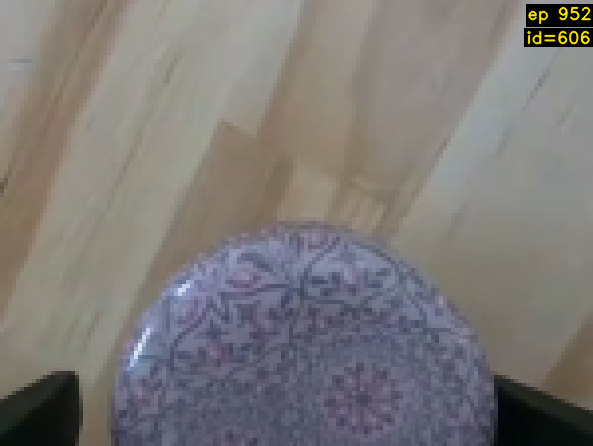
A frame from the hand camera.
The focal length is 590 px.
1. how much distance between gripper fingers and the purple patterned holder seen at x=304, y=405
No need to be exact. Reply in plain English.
Around 2cm, I'd say.
